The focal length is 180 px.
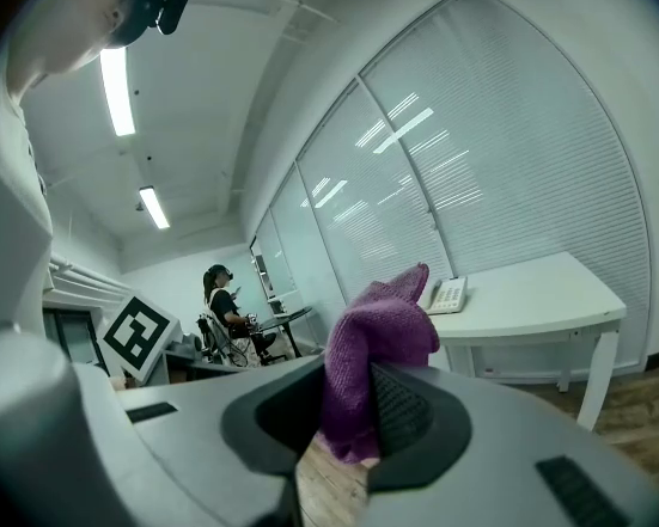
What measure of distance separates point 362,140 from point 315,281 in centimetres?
159.8

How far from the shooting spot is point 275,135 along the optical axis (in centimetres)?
213.7

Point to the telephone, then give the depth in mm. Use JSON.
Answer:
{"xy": [447, 295], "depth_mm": 566}

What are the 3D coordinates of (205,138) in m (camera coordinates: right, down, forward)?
(-1.916, -1.878, 2.155)

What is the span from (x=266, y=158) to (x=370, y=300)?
3.064 meters

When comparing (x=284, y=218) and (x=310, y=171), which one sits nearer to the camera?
(x=310, y=171)

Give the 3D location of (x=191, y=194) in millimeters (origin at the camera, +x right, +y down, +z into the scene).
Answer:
(-2899, -1436, 3217)

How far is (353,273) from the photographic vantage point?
1.628 m

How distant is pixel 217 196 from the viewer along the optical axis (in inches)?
145.97

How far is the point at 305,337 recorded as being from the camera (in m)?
3.051

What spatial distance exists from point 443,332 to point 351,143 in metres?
1.442

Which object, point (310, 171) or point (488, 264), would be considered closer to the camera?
point (488, 264)

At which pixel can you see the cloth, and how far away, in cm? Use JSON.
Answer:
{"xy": [373, 349], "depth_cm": 9.3}

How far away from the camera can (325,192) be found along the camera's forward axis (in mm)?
1669

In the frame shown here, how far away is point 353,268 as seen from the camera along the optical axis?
1.613 m

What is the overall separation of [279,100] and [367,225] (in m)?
2.154

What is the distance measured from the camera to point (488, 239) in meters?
0.722

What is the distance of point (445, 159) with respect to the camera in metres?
0.791

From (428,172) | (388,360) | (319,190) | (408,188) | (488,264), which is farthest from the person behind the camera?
(319,190)
